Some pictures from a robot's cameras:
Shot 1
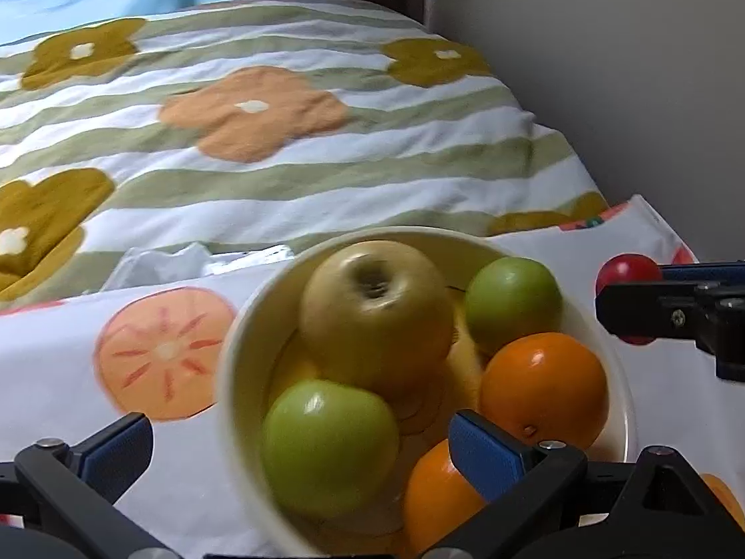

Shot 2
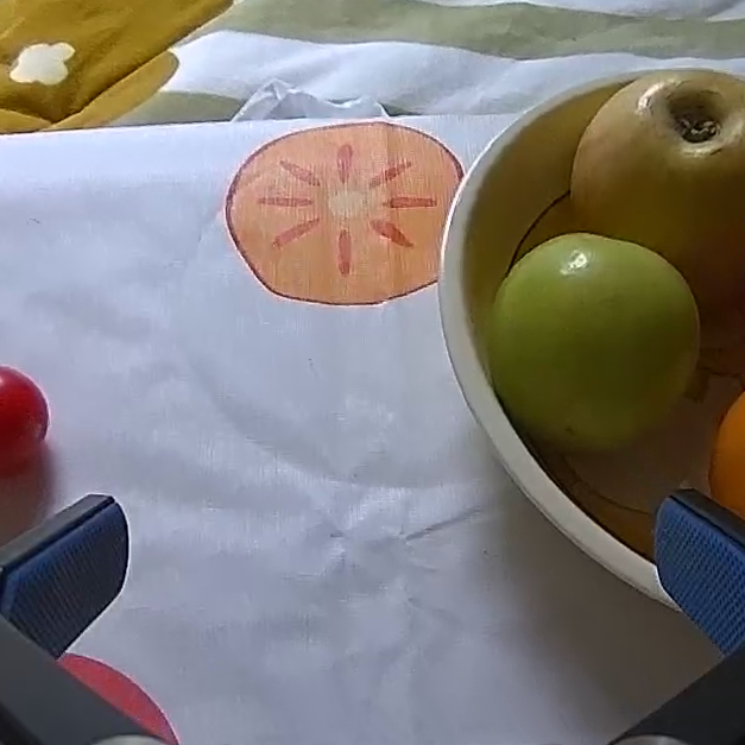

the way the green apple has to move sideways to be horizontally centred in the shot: left.
